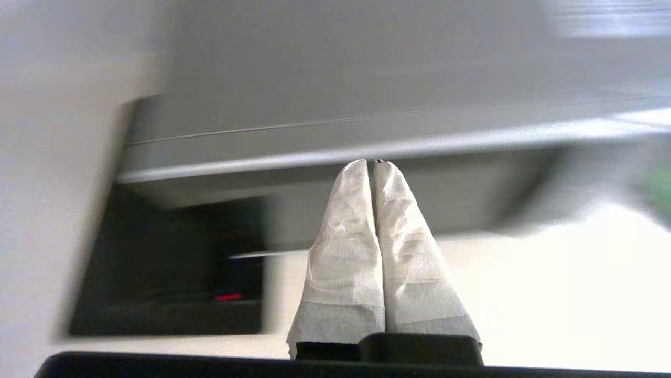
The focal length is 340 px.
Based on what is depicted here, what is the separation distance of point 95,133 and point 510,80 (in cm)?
67.2

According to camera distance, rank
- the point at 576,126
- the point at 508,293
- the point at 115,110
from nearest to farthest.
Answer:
1. the point at 576,126
2. the point at 508,293
3. the point at 115,110

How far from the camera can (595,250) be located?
0.431 metres

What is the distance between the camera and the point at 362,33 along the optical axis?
258 mm

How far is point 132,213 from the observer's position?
20.77 inches

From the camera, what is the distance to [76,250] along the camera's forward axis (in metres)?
0.520

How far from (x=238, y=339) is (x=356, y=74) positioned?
370 millimetres

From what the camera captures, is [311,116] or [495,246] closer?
[311,116]

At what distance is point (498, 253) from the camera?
44.7cm

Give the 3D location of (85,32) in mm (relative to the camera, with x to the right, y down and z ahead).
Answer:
(-469, -295, 622)

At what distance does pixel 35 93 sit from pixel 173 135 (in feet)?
2.146

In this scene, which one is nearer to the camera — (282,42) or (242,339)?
(282,42)

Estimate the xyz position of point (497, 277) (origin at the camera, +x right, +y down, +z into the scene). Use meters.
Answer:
(0.208, 0.112, 0.436)

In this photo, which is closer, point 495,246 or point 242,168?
point 242,168

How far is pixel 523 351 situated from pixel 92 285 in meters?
0.597

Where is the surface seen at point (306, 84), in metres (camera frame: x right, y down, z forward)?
(-0.022, -0.078, 0.245)

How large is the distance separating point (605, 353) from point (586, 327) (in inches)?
1.21

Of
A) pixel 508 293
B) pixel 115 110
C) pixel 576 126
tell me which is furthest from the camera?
pixel 115 110

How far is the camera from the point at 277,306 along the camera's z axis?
449mm

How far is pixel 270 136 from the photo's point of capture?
232mm

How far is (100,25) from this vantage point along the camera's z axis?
60.9 centimetres

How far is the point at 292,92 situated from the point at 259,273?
0.298m

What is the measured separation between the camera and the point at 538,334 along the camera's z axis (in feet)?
1.336
